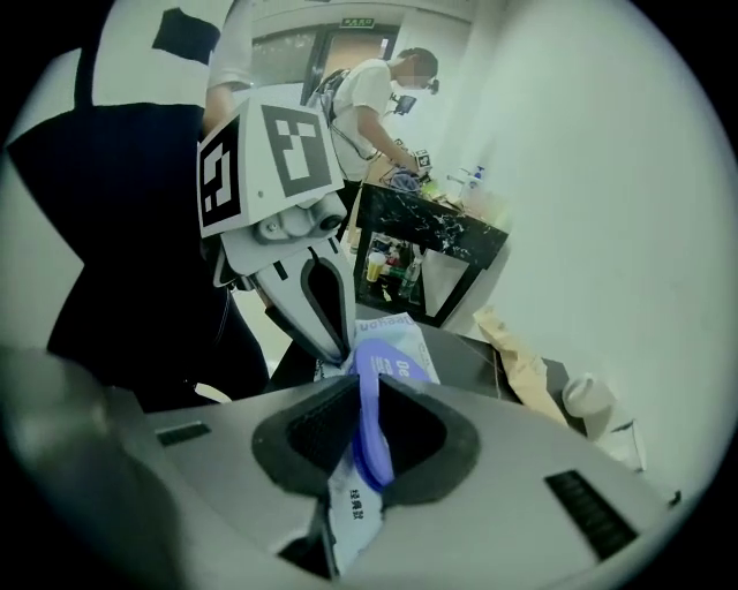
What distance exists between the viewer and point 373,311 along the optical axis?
221 mm

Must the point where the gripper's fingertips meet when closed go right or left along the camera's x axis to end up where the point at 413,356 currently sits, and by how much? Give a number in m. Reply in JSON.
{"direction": "right", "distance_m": 0.049}

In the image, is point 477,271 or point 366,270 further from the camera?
point 366,270

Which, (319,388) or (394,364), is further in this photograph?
(394,364)

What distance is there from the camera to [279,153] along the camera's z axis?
0.070 metres

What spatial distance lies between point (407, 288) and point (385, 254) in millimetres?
363

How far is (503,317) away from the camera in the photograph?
44.4 centimetres

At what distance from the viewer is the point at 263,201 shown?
0.224ft

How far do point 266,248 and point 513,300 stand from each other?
58.1 centimetres

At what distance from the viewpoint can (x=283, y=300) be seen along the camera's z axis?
0.109 meters

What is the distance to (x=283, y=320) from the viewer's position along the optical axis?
11.7cm

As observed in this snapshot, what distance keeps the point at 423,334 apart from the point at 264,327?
0.974 m

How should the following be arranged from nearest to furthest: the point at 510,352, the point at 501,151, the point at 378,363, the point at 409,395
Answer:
the point at 409,395 → the point at 378,363 → the point at 510,352 → the point at 501,151

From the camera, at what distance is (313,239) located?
134mm

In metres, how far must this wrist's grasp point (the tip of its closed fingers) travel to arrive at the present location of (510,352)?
0.201

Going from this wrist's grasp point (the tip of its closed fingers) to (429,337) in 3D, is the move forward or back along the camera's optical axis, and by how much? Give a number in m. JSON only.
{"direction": "forward", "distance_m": 0.104}

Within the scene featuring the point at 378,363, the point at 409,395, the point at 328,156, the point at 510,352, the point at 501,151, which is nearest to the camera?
the point at 409,395

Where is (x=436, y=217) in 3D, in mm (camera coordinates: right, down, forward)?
(210, -229, 494)

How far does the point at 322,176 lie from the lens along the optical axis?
0.103 metres

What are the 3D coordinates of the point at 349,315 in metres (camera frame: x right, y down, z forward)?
(-0.018, 0.023, 0.162)

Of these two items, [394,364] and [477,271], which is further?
[477,271]

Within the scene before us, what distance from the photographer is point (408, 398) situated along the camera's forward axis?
7.2 cm

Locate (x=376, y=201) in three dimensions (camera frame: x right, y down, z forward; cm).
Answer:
(2.4, -27.9, 50.2)

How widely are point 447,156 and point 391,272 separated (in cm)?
105.1

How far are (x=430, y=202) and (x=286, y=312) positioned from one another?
51.8 cm

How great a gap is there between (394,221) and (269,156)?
0.509 meters

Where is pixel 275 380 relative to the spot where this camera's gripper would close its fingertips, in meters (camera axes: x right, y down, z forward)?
(-0.077, 0.028, 0.029)
